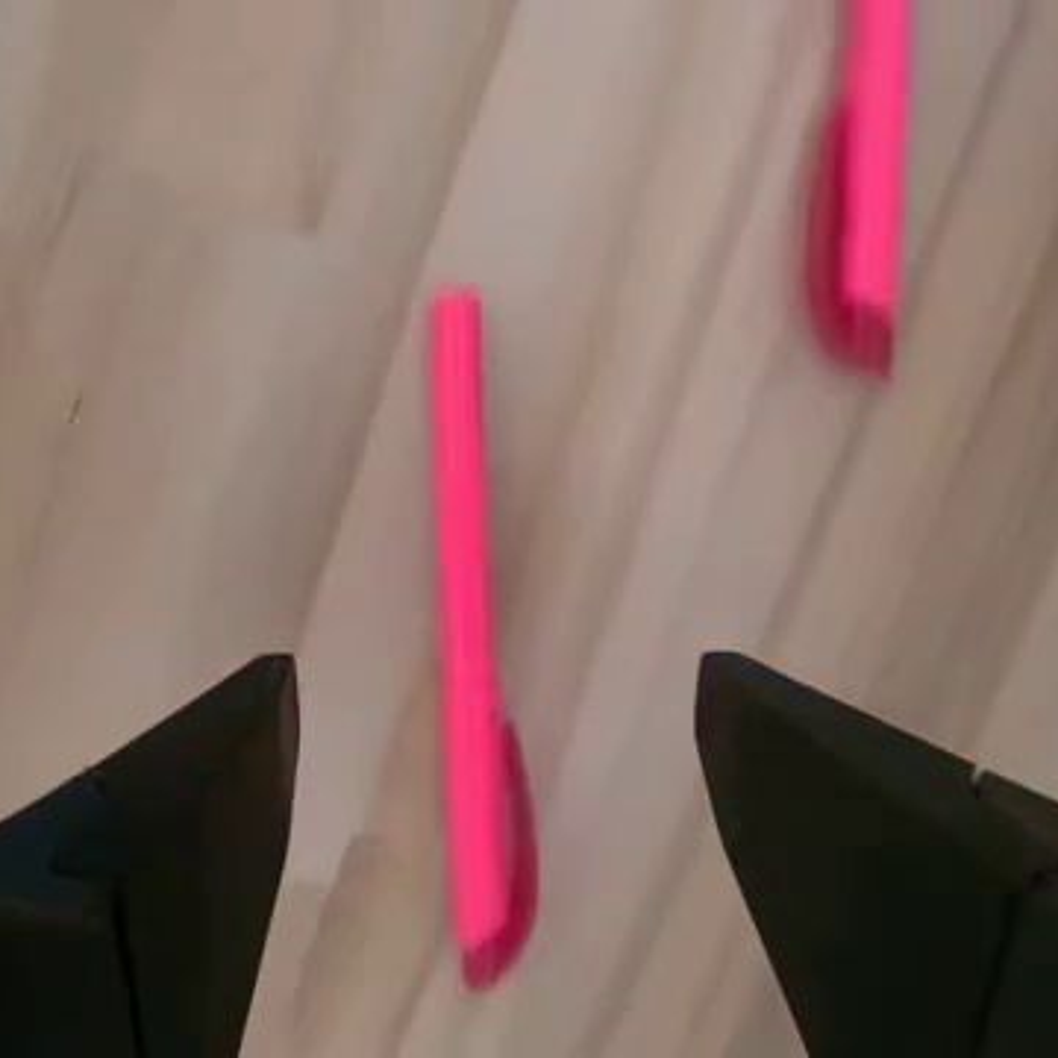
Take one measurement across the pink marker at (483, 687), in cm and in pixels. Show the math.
Physical size ≈ 13.7 cm
Opposite edges: (461, 288), (499, 978)
Apparent size = sqrt((499 - 461)^2 + (978 - 288)^2) = 691 px
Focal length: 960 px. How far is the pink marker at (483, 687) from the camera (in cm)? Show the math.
Distance = focal length * physical size / apparent size = 960 * 13.7 / 691 = 19.0 cm
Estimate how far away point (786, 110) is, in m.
0.185
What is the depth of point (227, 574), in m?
0.187
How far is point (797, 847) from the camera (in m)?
0.084
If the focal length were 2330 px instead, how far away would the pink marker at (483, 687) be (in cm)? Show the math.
Distance = focal length * physical size / apparent size = 2330 * 13.7 / 691 = 46.2 cm
